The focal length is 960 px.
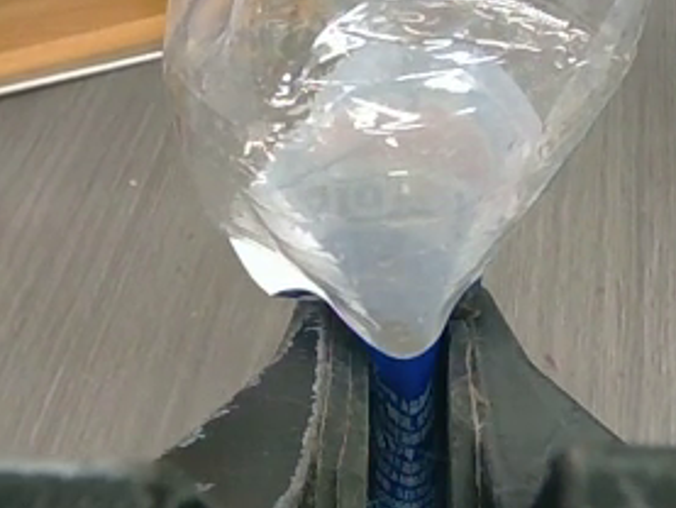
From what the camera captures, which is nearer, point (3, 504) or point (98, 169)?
point (3, 504)

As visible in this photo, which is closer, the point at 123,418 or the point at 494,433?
the point at 494,433

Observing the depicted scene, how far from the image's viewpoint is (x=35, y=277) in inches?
18.53

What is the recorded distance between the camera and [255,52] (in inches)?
3.95

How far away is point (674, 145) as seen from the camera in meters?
0.49

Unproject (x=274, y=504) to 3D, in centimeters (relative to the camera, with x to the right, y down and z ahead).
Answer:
(-0.4, 1.7, 6.8)

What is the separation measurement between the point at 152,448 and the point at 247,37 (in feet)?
1.10

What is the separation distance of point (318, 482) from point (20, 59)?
1.695ft

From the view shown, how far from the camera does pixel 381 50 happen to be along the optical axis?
0.322 ft

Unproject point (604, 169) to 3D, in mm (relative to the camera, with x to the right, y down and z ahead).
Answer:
(137, -43, 482)

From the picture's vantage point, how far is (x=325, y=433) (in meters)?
0.09

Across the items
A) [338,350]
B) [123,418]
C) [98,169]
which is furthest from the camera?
[98,169]

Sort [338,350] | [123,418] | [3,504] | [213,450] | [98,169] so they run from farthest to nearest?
[98,169]
[123,418]
[338,350]
[213,450]
[3,504]

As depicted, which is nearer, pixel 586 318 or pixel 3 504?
pixel 3 504

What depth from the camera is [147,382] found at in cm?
43.1

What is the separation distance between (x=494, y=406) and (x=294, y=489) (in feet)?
0.09

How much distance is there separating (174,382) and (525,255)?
0.17 metres

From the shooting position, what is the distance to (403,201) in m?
0.10

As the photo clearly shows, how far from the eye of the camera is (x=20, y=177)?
51.2 cm

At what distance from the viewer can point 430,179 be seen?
10.0 cm

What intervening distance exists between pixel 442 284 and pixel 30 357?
374 millimetres

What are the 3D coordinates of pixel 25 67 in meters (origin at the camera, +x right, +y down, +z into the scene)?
(-0.174, -0.105, 0.547)

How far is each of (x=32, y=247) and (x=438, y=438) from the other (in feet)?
1.30
